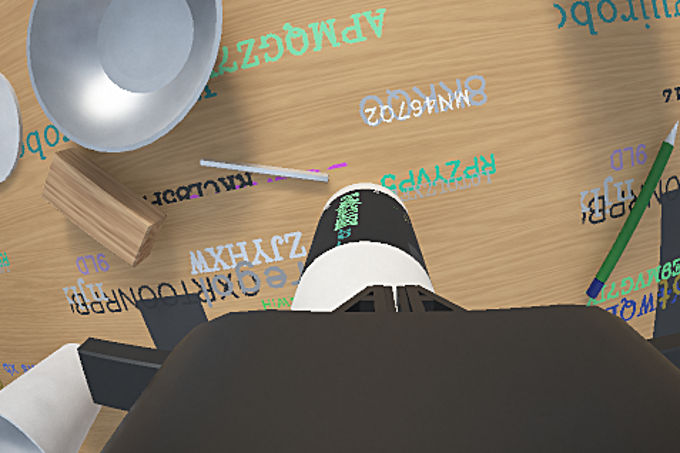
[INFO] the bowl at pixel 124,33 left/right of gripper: Left
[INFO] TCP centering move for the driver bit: Left 2.5 in / up 0.6 in
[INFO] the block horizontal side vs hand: Left
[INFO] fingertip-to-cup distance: 10.2 in
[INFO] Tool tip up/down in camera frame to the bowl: Up
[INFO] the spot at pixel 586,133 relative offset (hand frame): Right 5.2 in / up 1.5 in / forward 5.2 in
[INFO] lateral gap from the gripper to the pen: Right 6.8 in
